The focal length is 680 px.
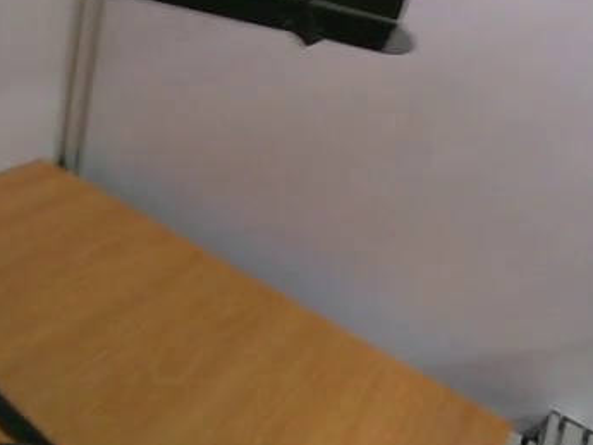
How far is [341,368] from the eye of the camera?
740mm

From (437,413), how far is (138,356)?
1.061 feet

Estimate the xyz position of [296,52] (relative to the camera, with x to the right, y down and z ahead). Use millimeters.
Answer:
(1, -191, 767)

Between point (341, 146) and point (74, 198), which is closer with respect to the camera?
point (341, 146)

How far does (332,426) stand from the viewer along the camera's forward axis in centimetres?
66.2

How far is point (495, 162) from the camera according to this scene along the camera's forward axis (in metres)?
0.700

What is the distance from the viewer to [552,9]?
0.630 m

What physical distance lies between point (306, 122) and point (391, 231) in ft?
0.522

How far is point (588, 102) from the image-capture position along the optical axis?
64.0 centimetres

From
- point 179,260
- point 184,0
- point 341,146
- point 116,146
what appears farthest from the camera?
point 116,146

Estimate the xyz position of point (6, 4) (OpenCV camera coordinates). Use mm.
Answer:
(-325, -245, 779)

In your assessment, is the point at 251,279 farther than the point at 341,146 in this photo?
Yes

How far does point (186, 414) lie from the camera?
2.051ft

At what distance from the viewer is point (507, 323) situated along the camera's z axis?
0.751m

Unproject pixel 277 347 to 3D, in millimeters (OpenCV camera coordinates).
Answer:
(-20, 139, 742)

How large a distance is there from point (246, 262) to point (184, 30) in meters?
0.298

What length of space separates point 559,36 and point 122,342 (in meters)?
0.522

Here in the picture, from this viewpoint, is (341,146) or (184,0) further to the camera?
(341,146)

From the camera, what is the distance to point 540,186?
0.687m

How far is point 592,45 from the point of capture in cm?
62.3

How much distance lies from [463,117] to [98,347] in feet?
1.434

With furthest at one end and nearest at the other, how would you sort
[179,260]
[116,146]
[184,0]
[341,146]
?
1. [116,146]
2. [179,260]
3. [341,146]
4. [184,0]

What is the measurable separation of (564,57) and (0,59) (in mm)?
626
